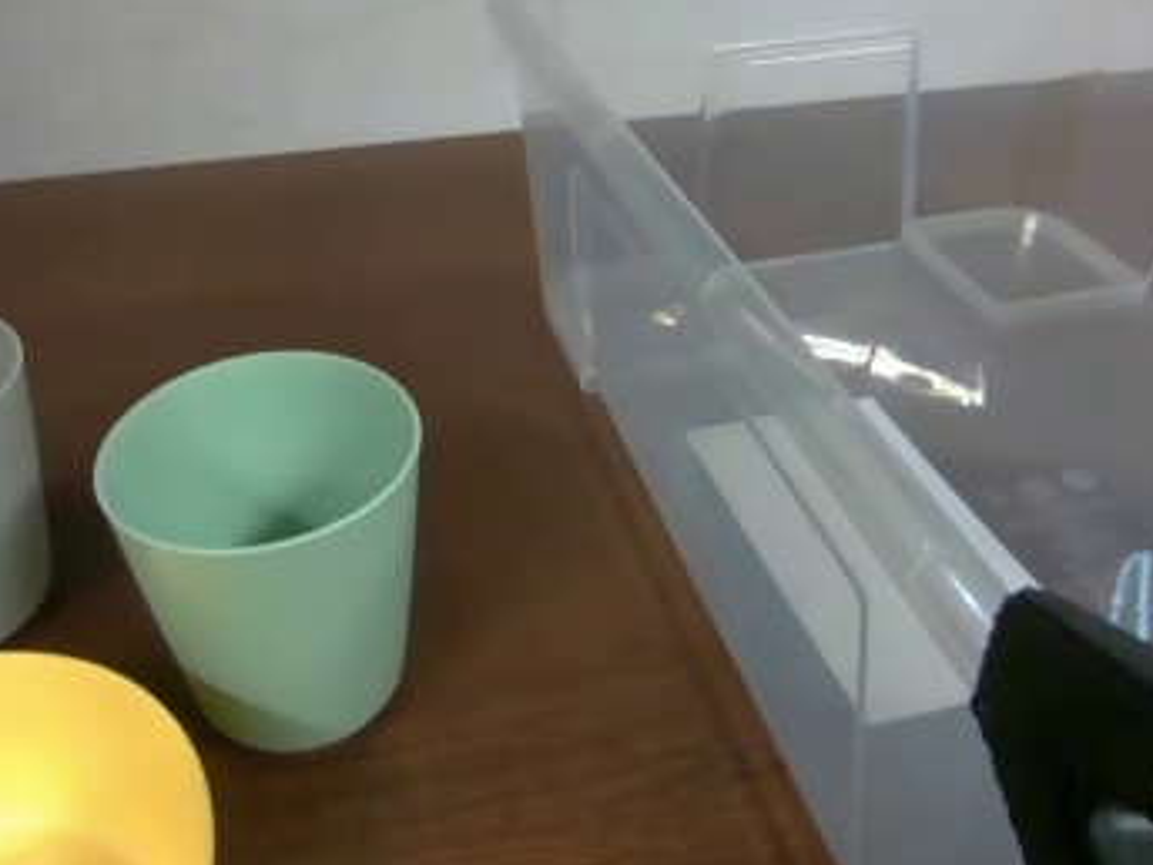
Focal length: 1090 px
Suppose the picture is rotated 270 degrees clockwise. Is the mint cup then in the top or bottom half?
Bottom.
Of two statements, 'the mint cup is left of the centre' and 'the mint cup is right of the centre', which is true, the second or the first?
The first.
